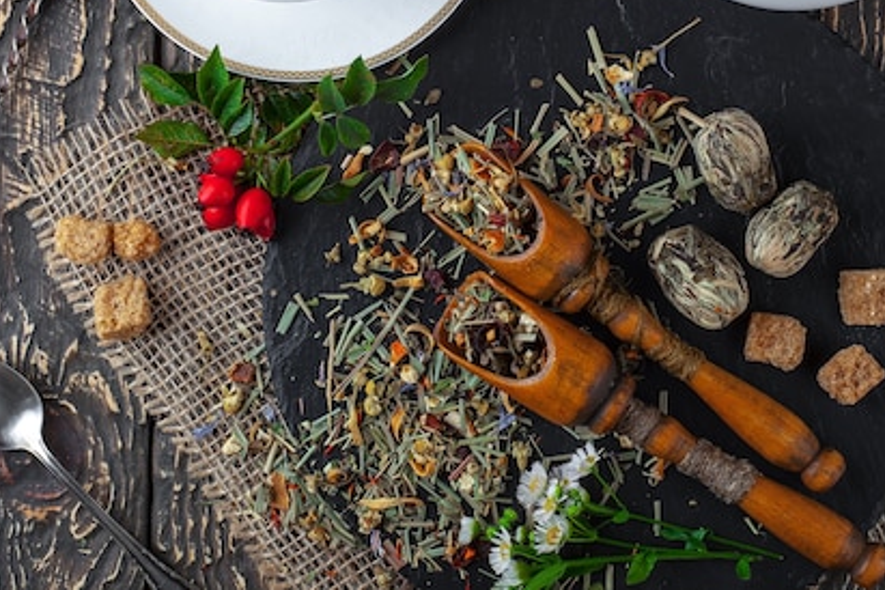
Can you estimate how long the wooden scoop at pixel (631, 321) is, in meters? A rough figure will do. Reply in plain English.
It's about 0.18 meters long.
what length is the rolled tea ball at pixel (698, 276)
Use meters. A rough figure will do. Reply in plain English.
It measures roughly 0.04 meters.
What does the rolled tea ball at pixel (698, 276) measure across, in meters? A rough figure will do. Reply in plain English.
About 0.03 meters.
